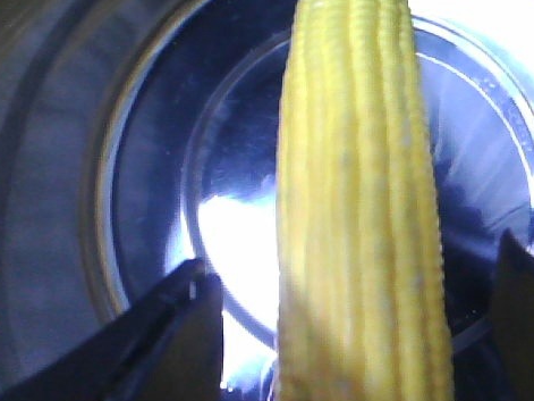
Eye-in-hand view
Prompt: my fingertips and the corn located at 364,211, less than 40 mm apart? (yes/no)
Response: yes

